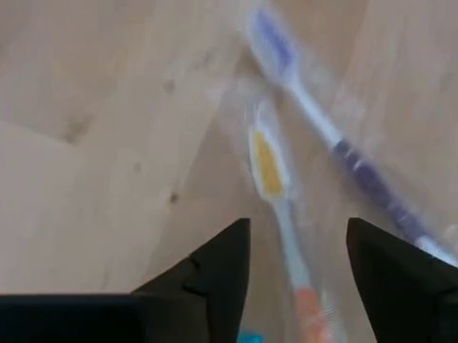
Question: Horizontally in the camera view, the space between the purple toothbrush at pixel 362,171 and the wrapped orange-and-yellow toothbrush at pixel 271,176 lies on which side of the purple toothbrush at pixel 362,171, left or right?
Answer: Left

Question: Passing an item from the spot of the wrapped orange-and-yellow toothbrush at pixel 271,176 to the spot of the purple toothbrush at pixel 362,171, which image direction does it move: left or right?
Answer: Right

